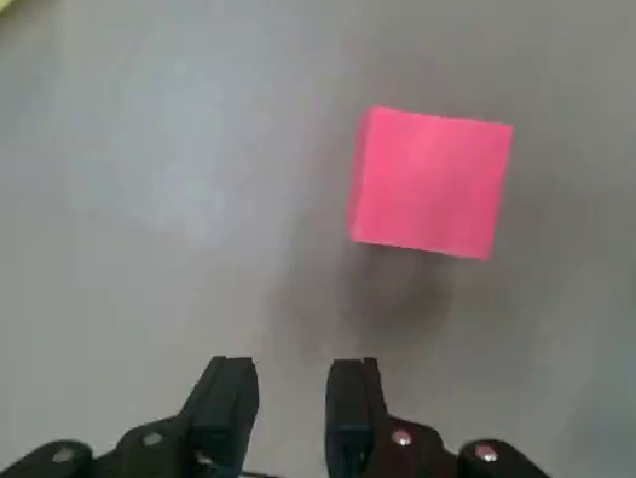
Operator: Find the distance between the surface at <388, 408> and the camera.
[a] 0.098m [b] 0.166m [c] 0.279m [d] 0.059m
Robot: [c]
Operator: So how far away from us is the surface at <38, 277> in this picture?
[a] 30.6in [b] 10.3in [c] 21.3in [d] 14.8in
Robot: [b]
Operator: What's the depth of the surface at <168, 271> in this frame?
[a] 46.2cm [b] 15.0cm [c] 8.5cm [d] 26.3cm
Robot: [d]
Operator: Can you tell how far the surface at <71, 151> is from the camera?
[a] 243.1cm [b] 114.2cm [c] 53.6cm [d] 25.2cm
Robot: [d]
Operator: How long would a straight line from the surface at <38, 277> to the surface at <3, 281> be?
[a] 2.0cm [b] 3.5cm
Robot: [a]
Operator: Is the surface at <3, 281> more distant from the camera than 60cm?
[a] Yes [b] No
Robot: [b]
